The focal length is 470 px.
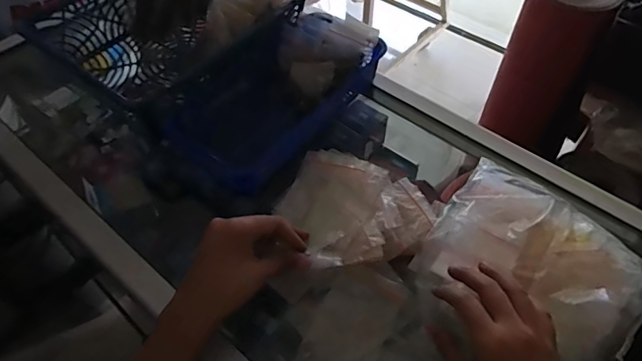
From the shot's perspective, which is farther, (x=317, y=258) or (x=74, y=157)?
(x=74, y=157)

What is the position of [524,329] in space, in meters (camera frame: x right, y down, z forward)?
(0.141, 0.104, 0.325)

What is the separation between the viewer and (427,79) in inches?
108.62

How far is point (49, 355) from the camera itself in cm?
154.8

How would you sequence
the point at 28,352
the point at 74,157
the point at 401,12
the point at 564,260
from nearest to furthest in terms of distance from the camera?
the point at 564,260
the point at 74,157
the point at 28,352
the point at 401,12

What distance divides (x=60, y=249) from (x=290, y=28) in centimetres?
105.5

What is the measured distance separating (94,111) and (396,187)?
54.4 centimetres

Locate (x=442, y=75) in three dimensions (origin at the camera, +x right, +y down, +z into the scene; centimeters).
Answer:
(70.9, -61.1, 272.9)

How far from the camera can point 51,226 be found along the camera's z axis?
121.0 cm

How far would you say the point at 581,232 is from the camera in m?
0.42

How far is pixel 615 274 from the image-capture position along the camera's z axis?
15.56 inches

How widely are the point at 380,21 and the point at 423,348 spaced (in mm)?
2452

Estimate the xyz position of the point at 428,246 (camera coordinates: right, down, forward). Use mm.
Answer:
(100, 61, 436)

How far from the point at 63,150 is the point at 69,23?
0.767 feet

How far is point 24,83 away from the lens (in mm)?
970

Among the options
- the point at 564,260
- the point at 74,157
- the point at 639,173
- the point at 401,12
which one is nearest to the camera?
the point at 564,260

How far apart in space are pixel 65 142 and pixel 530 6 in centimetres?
116.4

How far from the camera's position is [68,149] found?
0.75 meters

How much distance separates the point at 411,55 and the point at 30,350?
225.1 cm

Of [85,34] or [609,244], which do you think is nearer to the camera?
[609,244]

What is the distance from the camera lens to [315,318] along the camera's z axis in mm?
406

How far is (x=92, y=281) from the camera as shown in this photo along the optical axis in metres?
1.44

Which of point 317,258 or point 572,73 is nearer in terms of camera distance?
point 317,258
